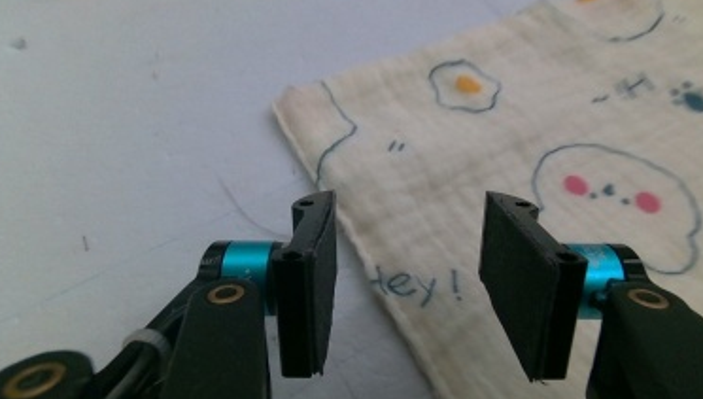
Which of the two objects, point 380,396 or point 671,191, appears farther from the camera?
point 671,191

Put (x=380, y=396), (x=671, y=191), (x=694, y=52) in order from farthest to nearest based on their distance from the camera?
(x=694, y=52) > (x=671, y=191) > (x=380, y=396)

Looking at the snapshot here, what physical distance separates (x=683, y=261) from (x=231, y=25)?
19.0 centimetres

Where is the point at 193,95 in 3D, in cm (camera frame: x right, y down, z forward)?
(-5.9, -3.9, 15.7)

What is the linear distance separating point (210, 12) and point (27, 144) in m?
0.088

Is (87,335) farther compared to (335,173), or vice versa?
(335,173)

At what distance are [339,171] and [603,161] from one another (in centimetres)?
9.6

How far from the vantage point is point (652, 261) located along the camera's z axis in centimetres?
12.4

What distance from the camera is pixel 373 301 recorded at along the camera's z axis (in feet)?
0.384

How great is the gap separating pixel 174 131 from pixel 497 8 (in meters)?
0.152

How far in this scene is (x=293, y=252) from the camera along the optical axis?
7.6 centimetres

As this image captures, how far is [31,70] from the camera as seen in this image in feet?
0.531

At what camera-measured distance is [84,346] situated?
0.362 feet

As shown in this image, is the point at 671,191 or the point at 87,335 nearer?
the point at 87,335

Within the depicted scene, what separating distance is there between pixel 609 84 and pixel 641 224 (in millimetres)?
66

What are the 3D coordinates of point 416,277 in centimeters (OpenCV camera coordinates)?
(1.9, 2.3, 12.1)

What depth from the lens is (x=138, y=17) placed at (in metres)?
0.180

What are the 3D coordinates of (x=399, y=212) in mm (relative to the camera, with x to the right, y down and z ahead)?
(16, 4, 132)

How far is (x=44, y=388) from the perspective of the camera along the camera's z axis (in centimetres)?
5.2

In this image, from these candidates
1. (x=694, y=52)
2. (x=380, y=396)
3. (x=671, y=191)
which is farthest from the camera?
(x=694, y=52)

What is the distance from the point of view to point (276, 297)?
76 mm

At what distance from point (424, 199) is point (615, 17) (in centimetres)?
14.2

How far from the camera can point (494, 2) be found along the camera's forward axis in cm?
19.1
